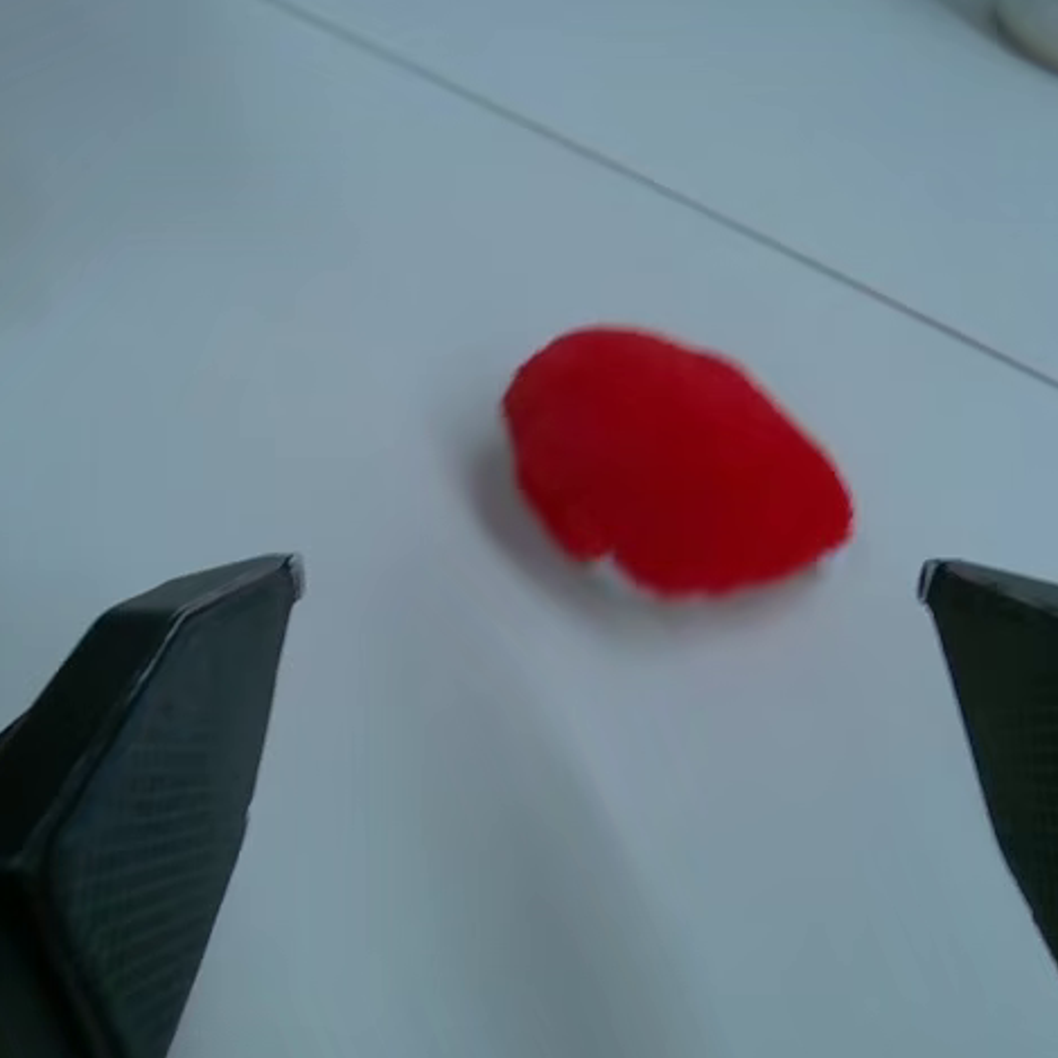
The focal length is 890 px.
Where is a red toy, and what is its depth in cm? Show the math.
Location: (677, 459)
Endpoints: (542, 350), (775, 582)
Apparent size = √((775 − 542)² + (582 − 350)²) = 329 px
Actual size ≈ 6.9 cm
Distance = focal length × actual size / apparent size = 890 × 6.9 / 329 = 18.7 cm
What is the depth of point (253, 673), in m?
0.09
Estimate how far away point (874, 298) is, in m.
0.29
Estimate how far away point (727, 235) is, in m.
0.29
